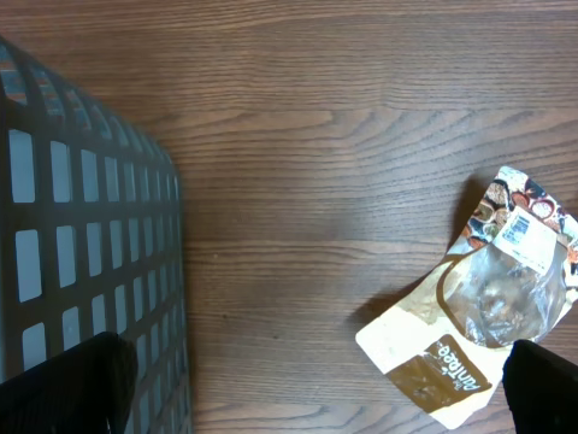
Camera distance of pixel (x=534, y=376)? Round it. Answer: Its depth is about 0.08m.
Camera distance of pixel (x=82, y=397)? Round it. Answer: Its depth is about 0.08m.
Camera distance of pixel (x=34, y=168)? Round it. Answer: Its depth is about 0.15m.
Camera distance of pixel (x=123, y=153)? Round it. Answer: Its depth is about 0.23m.
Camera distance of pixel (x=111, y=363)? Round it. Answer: Its depth is about 0.09m.
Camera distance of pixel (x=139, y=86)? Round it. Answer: Its depth is about 0.39m.
